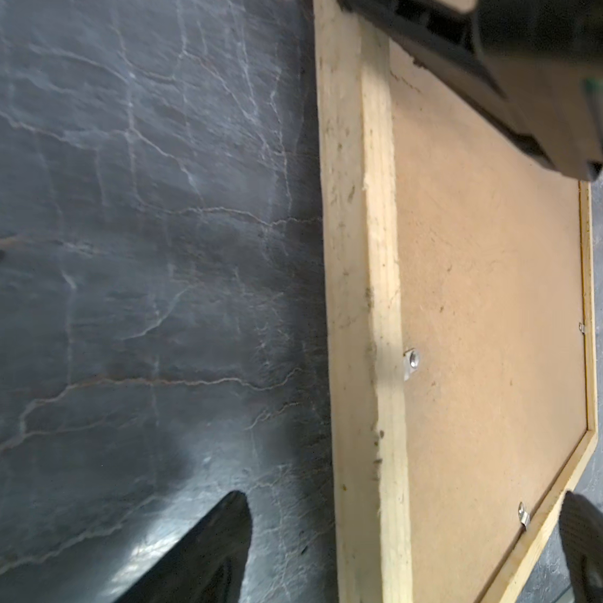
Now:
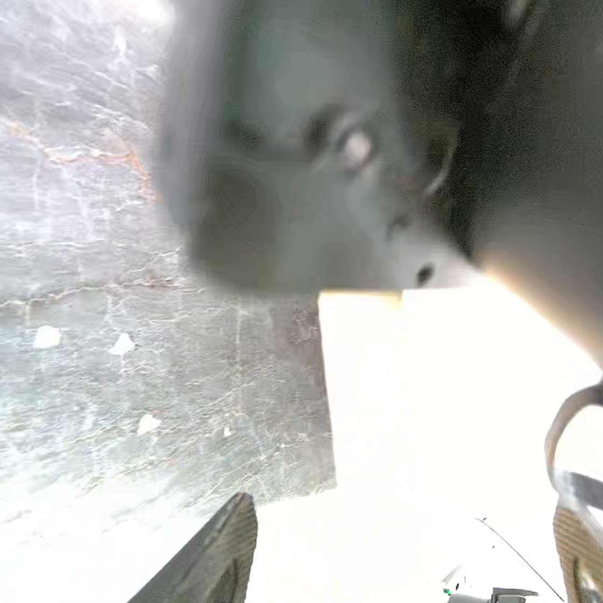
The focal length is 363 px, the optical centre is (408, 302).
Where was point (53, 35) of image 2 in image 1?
out of view
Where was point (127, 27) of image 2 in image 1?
out of view
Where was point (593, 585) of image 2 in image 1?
on the gripper
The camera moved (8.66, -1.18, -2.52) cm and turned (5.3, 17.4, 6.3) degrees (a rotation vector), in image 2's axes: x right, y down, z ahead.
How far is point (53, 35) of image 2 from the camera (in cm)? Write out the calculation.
In image 1: out of view, so can't triangulate
Depth by eye ≈ 17.8 cm
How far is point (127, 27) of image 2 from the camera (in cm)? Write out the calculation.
In image 1: out of view, so can't triangulate
Depth by eye ≈ 21.2 cm
